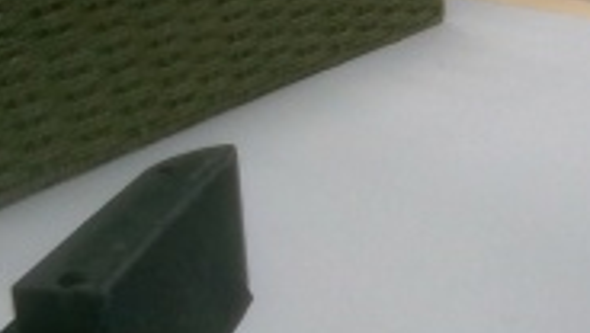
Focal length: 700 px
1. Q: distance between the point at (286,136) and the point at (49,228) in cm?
12.6
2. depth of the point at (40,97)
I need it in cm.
38.8
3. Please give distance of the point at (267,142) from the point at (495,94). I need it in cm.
13.7
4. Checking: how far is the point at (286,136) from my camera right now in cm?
40.4
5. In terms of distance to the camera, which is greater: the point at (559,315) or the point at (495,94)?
point at (495,94)
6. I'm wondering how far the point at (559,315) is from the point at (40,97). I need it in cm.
28.0
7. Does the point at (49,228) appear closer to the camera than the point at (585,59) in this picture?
Yes
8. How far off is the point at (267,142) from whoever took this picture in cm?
40.3
